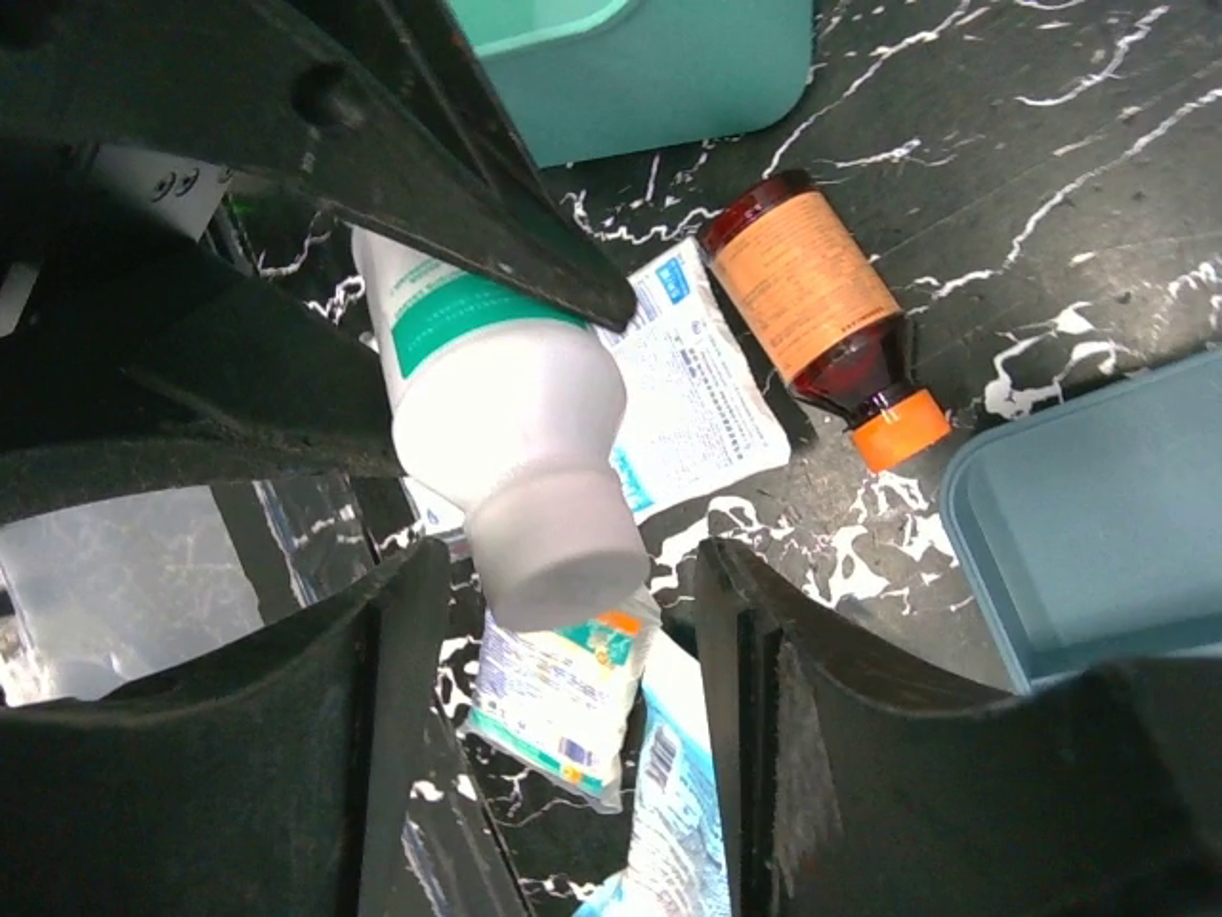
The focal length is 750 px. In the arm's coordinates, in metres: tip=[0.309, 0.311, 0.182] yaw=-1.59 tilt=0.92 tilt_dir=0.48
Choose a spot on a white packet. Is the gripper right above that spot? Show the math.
White packet: at (554, 696)
Where the gripper would land: (571, 550)
Offset right in the image ≈ -0.105 m
Offset up in the image ≈ -0.107 m
Image right, in the arm's axes = (cos(yaw), sin(yaw)) = (cos(-1.59), sin(-1.59)) = (-0.019, -1.000)
Image up, in the arm's axes = (-sin(yaw), cos(yaw)) = (1.000, -0.019)
Move = offset right * image right + offset up * image up = -0.105 * (-0.019, -1.000) + (-0.107) * (1.000, -0.019) = (-0.105, 0.107) m
New position = tip + move = (0.309, 0.311) + (-0.105, 0.107) = (0.204, 0.418) m
Distance to move = sqrt((-0.105)^2 + 0.107^2) = 0.150 m
Lined up (within 0.02 m)? 0.150 >= 0.02, so no
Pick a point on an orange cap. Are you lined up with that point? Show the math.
Orange cap: at (913, 425)
Where the gripper would land: (571, 550)
Offset right in the image ≈ 0.044 m
Offset up in the image ≈ 0.020 m
Image right, in the arm's axes = (cos(yaw), sin(yaw)) = (cos(-1.59), sin(-1.59)) = (-0.019, -1.000)
Image up, in the arm's axes = (-sin(yaw), cos(yaw)) = (1.000, -0.019)
Move = offset right * image right + offset up * image up = 0.044 * (-0.019, -1.000) + 0.020 * (1.000, -0.019) = (0.019, -0.044) m
New position = tip + move = (0.309, 0.311) + (0.019, -0.044) = (0.328, 0.267) m
Distance to move = sqrt(0.019^2 + (-0.044)^2) = 0.048 m
Lined up (within 0.02 m)? 0.048 >= 0.02, so no
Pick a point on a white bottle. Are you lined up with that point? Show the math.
White bottle: at (506, 390)
Where the gripper would land: (571, 550)
Offset right in the image ≈ 0.000 m
Offset up in the image ≈ 0.031 m
Image right, in the arm's axes = (cos(yaw), sin(yaw)) = (cos(-1.59), sin(-1.59)) = (-0.019, -1.000)
Image up, in the arm's axes = (-sin(yaw), cos(yaw)) = (1.000, -0.019)
Move = offset right * image right + offset up * image up = 0.000 * (-0.019, -1.000) + 0.031 * (1.000, -0.019) = (0.031, -0.001) m
New position = tip + move = (0.309, 0.311) + (0.031, -0.001) = (0.340, 0.310) m
Distance to move = sqrt(0.031^2 + (-0.001)^2) = 0.031 m
Lined up (within 0.02 m)? 0.031 >= 0.02, so no
